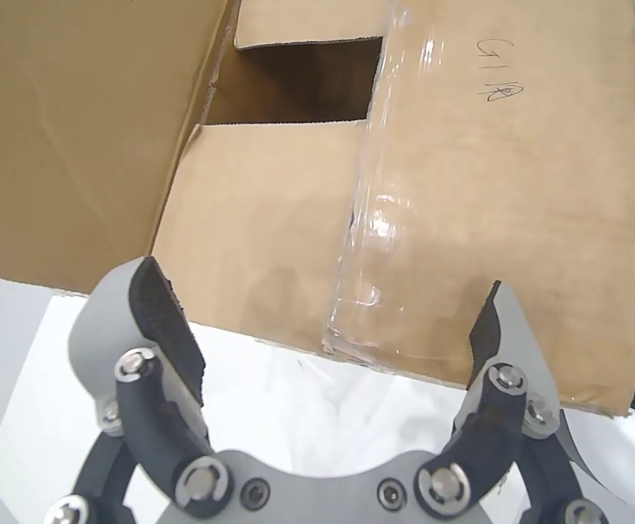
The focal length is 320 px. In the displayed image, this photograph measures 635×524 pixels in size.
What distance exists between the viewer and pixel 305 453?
29.4 cm

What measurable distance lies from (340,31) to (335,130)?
7.1 centimetres

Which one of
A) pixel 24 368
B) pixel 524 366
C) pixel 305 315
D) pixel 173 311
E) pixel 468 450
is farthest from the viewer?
pixel 24 368

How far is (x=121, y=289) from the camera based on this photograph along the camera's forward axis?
92 millimetres

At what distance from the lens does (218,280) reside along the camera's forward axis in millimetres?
175

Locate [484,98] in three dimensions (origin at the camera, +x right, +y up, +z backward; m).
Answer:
(0.077, 0.075, -0.144)

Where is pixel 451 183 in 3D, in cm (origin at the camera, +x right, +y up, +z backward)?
(6.0, 3.5, -14.1)

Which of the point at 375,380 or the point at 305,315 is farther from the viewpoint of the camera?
the point at 375,380

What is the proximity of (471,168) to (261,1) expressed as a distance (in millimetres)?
187

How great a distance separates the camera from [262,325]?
6.38 inches

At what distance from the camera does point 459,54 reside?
0.502ft

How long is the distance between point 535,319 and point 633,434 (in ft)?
1.776

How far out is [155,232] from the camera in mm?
199

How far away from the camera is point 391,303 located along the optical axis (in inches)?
5.51

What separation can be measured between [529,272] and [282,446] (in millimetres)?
276

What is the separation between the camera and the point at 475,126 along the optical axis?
0.143m

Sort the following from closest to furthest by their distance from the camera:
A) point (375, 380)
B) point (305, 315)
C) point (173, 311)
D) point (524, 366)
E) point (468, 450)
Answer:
point (468, 450) < point (524, 366) < point (173, 311) < point (305, 315) < point (375, 380)

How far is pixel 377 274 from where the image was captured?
0.471 ft

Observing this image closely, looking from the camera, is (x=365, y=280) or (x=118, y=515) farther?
(x=365, y=280)

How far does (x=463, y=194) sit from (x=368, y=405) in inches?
8.63

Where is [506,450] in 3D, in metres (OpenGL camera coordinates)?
(0.041, -0.041, -0.065)

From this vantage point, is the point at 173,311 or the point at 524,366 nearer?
the point at 524,366

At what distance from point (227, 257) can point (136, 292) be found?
0.269 feet
